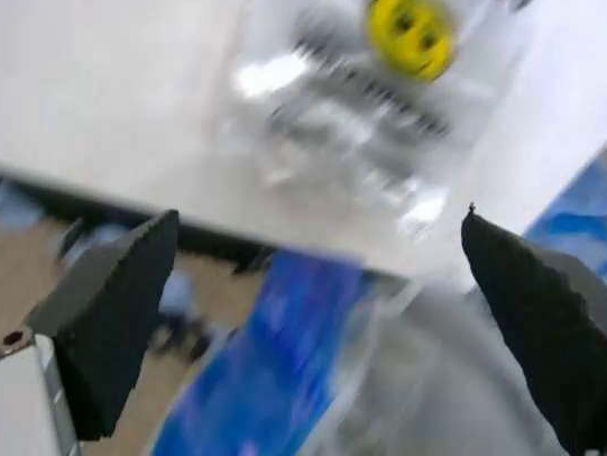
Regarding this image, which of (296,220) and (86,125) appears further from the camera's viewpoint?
(296,220)

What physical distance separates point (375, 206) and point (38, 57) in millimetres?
411

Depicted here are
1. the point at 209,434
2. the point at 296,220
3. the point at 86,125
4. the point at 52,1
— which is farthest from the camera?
the point at 296,220

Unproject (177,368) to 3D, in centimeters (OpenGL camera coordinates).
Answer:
(-16.3, -13.6, -46.5)

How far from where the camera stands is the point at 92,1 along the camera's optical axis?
35.3 centimetres

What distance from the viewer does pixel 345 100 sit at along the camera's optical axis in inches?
16.18

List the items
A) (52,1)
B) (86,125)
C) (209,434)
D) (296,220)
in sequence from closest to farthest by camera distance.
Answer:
1. (209,434)
2. (52,1)
3. (86,125)
4. (296,220)

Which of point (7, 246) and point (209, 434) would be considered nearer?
point (209, 434)

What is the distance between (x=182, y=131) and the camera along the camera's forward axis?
1.499 feet

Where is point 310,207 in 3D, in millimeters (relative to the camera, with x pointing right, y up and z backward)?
(10, 25, -586)

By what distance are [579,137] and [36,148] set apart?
81.6cm

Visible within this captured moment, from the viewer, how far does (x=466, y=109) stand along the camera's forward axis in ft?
1.50

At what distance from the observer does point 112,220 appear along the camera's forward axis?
50.4 centimetres

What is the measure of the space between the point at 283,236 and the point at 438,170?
0.826 ft

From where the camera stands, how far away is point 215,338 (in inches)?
20.30

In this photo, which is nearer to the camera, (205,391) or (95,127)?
(205,391)

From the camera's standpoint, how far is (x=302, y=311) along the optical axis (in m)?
0.20

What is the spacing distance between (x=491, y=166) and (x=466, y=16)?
0.29m

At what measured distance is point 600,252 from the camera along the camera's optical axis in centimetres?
83.0

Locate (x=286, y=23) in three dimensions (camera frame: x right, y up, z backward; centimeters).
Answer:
(-1.8, 15.6, -37.0)

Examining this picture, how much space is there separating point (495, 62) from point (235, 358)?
0.41 m

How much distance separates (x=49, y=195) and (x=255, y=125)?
0.953 feet

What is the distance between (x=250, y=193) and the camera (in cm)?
54.1
